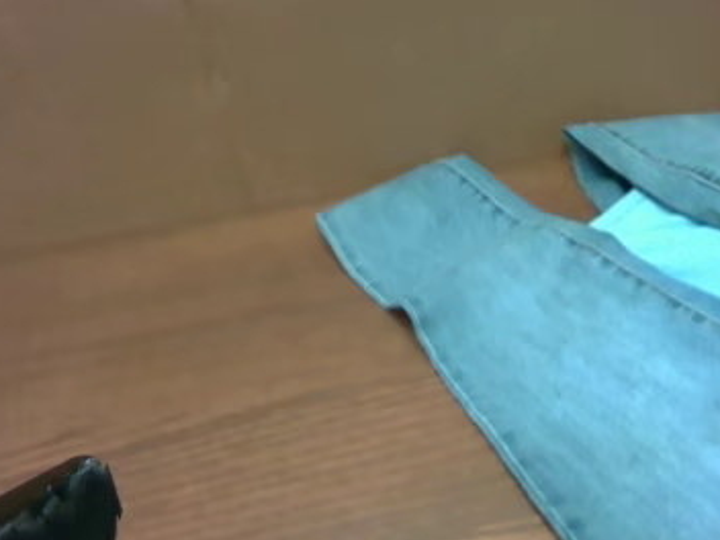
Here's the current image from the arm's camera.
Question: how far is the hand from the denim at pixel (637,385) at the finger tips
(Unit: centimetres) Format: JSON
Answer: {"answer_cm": 31.8}

